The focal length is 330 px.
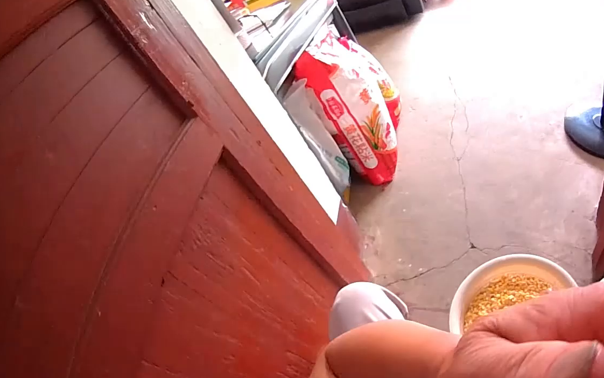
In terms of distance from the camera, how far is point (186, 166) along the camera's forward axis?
45.4cm

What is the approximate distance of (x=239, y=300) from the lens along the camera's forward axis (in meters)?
0.507

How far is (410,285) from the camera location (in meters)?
1.065

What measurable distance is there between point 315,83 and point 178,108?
2.320ft

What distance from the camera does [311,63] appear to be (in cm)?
104.4

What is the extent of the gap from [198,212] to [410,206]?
95.5cm

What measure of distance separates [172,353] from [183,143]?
0.944 ft

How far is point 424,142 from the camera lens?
1392 mm

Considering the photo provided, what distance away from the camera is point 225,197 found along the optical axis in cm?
52.7

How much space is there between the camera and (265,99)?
84.7 cm

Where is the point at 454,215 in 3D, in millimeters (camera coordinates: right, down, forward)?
(550, 87, 1104)

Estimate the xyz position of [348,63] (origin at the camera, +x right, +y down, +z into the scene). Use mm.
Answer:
(162, -478, 1183)

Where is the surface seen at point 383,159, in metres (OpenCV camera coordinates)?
(0.324, -0.121, 1.299)

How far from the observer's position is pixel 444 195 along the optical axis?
3.893ft

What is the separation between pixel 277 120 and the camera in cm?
87.5
